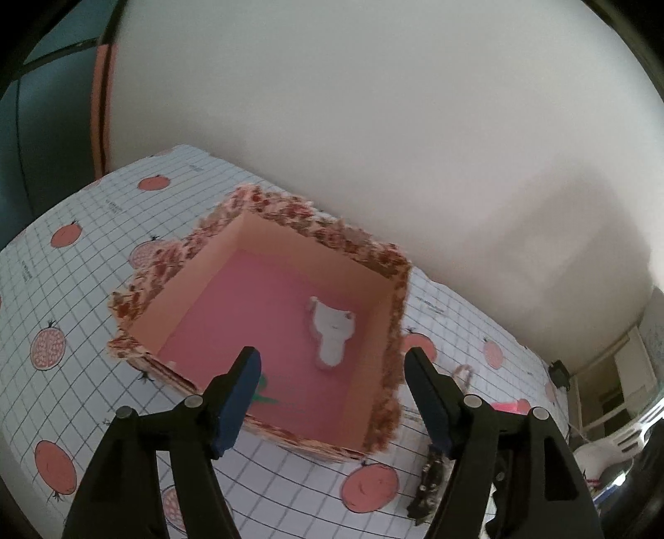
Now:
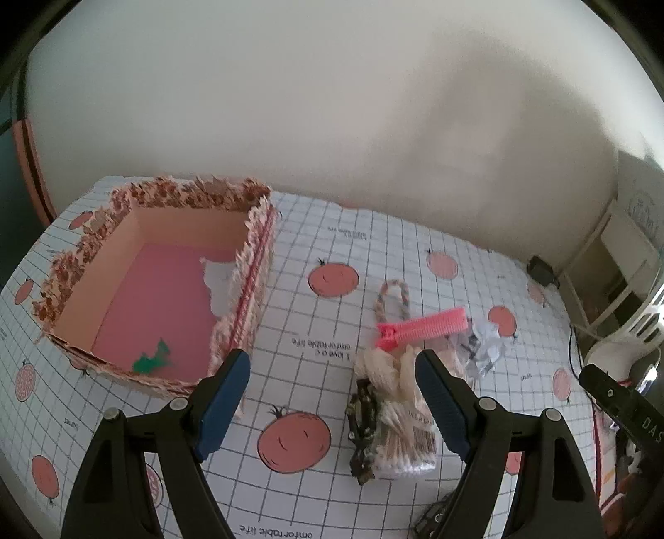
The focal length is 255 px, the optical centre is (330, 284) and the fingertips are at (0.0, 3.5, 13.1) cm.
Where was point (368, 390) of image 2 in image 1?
[441, 455]
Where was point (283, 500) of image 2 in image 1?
[351, 534]
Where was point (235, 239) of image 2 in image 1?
[353, 290]
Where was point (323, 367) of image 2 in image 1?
[403, 427]
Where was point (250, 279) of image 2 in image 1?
[393, 352]
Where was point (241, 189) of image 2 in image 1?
[380, 249]
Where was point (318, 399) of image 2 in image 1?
[395, 454]
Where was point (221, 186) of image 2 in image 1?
[363, 238]
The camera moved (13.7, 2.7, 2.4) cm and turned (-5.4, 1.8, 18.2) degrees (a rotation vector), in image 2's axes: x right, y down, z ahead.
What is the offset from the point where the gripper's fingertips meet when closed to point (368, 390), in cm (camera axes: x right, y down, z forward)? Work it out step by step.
Same point in image 1: (441, 455)
Lens distortion: too large to triangulate
Depth by eye ~ 23.2 cm
Right of the camera ~ 3.7 cm
Down from the camera ~ 10.3 cm
Offset = (right, down, depth) - fingertips = (3.7, 10.3, 23.2) - (0.0, 3.5, 13.1) = (3.7, 6.8, 10.1) cm
If I closed now, would that point be between the fingertips? no
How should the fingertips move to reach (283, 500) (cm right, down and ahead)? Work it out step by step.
Same point in image 1: (351, 534)
Lens distortion: too large to triangulate
Depth by eye ~ 16.8 cm
Right of the camera ~ -4.3 cm
Down from the camera ~ 19.7 cm
Offset = (right, down, depth) - fingertips = (-4.3, 19.7, 16.8) - (0.0, 3.5, 13.1) = (-4.3, 16.2, 3.7) cm
If I closed now, would that point be between the fingertips? no
